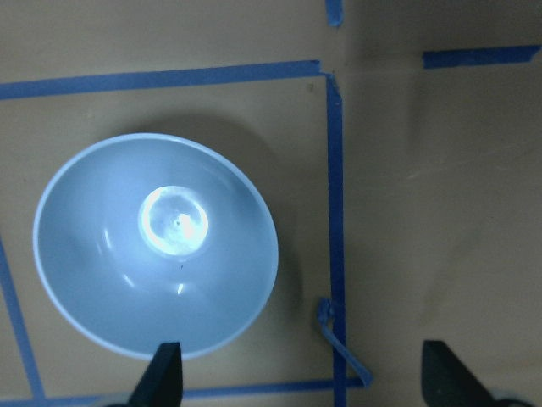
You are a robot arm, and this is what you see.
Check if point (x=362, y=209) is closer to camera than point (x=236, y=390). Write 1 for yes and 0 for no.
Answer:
1
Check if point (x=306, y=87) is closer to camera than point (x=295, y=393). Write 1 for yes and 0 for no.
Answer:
1
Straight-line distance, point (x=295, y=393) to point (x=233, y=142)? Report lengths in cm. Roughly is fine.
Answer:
Just about 21 cm.
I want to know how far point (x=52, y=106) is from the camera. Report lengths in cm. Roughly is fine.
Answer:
Maybe 25 cm.
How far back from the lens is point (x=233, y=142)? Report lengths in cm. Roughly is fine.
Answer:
Its depth is about 25 cm.
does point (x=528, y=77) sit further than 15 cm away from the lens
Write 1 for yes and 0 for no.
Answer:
1
